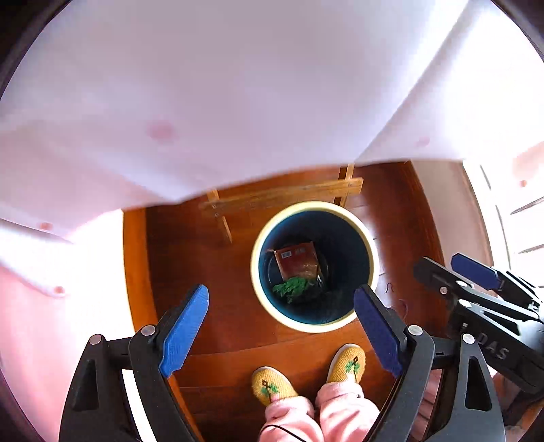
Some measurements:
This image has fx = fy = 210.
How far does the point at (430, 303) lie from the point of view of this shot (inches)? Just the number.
24.7

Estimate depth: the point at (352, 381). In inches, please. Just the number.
18.5

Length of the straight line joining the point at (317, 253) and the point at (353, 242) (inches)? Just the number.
6.4

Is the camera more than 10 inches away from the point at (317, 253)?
Yes

